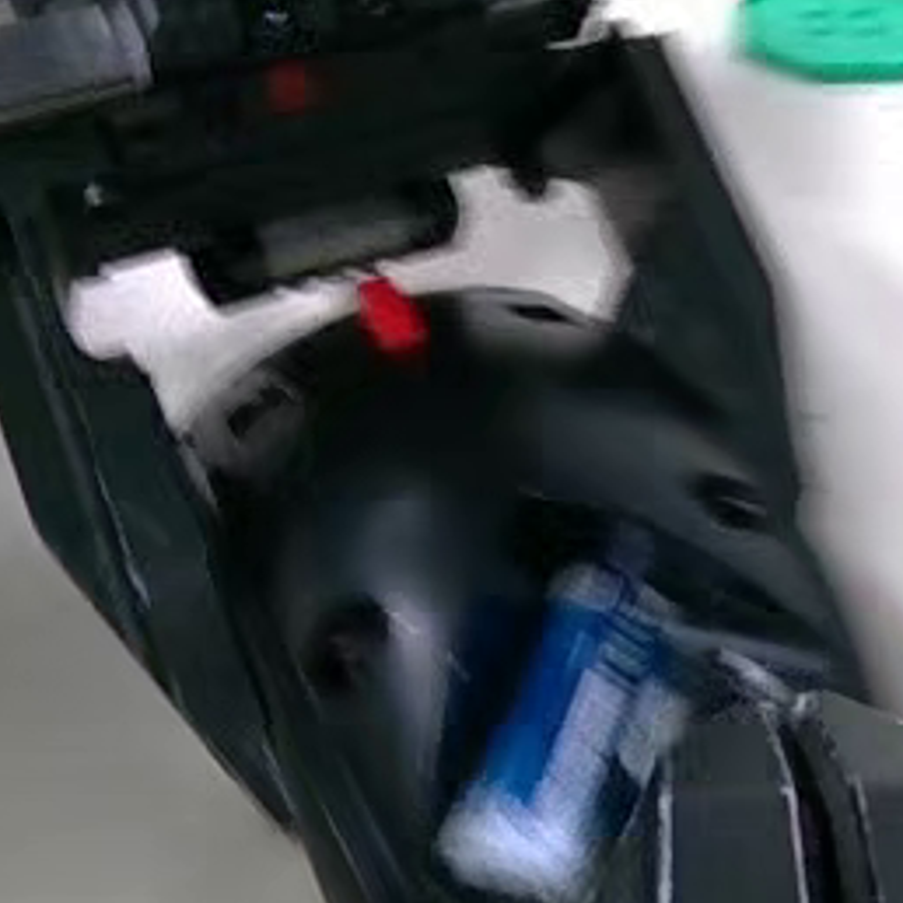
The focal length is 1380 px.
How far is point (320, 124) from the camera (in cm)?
15.9
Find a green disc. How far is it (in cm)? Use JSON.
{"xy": [845, 29], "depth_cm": 28.8}
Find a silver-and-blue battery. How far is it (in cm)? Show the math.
Pixel: (589, 729)
Opposite edges: (509, 894), (650, 589)
Apparent size = sqrt((650 - 509)**2 + (894 - 589)**2) = 336 px
True size ~ 3.3 cm
Distance = focal length * true size / apparent size = 1380 * 3.3 / 336 = 13.6 cm
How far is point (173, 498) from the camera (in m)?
0.14
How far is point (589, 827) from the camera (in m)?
0.13
